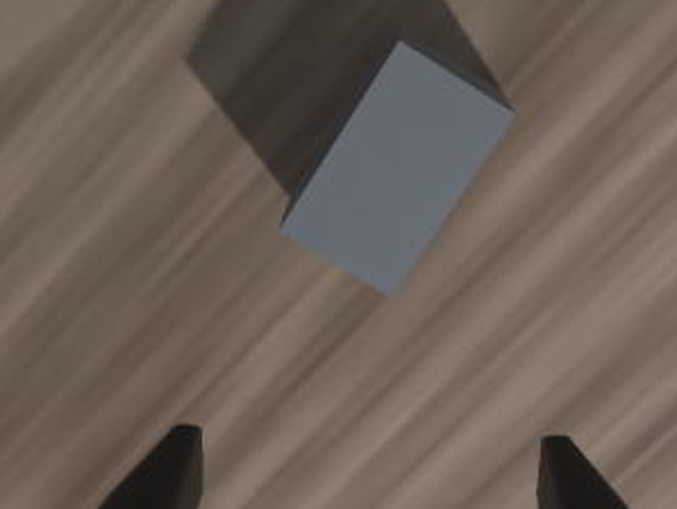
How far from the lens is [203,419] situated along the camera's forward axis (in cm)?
22.0

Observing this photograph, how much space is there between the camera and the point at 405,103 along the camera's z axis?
175 mm

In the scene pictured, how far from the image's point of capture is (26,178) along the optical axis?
20.4 cm

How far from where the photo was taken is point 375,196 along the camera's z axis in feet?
0.591

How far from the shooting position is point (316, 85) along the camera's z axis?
0.195 metres

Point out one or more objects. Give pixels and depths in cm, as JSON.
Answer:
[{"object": "block", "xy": [396, 162], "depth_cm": 17.8}]

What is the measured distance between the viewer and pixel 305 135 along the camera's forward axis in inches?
7.83
